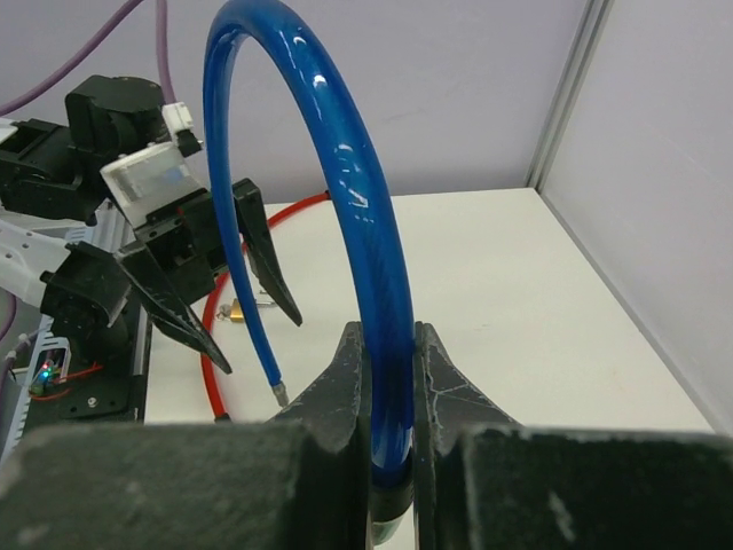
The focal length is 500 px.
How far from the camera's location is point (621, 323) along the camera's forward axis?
0.745 meters

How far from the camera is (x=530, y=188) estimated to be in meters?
0.999

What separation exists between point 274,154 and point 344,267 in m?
0.241

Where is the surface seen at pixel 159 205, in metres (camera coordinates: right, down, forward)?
(-0.150, -0.051, 0.374)

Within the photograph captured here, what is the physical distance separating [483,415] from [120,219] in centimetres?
87.2

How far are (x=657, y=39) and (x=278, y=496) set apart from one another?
2.808 ft

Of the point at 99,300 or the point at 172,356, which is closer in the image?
the point at 99,300

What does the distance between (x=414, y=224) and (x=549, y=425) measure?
0.415 metres

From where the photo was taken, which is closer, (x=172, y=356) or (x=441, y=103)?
(x=172, y=356)

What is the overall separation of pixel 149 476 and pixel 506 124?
3.175 feet

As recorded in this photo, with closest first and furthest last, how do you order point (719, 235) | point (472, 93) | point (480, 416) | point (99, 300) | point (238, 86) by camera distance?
1. point (480, 416)
2. point (99, 300)
3. point (719, 235)
4. point (238, 86)
5. point (472, 93)

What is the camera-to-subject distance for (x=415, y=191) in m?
0.983

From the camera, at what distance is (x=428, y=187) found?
0.984 meters

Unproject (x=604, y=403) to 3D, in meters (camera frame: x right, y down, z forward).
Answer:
(0.319, 0.173, 0.639)

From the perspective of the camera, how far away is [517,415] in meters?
0.617

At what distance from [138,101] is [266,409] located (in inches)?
14.52

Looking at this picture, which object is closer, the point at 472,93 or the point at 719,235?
the point at 719,235

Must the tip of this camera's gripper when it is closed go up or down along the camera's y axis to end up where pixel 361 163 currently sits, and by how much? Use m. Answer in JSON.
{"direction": "up", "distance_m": 0.040}

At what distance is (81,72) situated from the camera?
0.712m

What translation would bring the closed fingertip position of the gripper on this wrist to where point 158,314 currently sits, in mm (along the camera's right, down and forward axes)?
(-173, 14, 256)

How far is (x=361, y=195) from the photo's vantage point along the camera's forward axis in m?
0.102

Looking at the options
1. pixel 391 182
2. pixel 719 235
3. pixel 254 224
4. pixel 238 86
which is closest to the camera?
pixel 254 224

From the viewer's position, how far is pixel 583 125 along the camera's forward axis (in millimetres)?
862

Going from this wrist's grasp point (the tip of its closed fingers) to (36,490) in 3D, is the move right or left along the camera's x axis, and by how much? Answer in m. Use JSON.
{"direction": "left", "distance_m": 0.031}

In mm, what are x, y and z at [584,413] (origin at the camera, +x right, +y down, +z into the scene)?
(286, 180, 625)

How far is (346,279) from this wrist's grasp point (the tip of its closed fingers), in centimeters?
62.1

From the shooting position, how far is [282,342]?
2.218 feet
